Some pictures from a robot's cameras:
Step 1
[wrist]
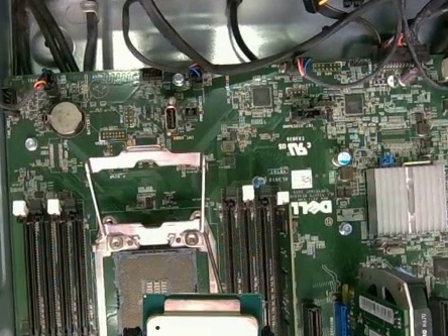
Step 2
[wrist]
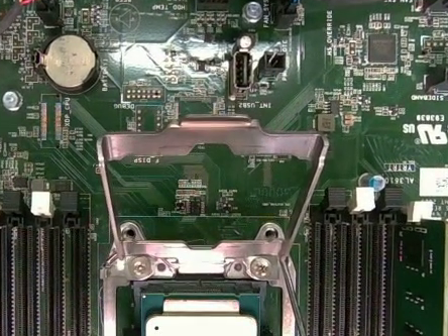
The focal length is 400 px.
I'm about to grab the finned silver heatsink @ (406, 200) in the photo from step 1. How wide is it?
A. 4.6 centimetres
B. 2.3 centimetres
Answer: A
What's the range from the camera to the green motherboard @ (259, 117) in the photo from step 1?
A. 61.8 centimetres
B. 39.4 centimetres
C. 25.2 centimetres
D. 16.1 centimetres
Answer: C
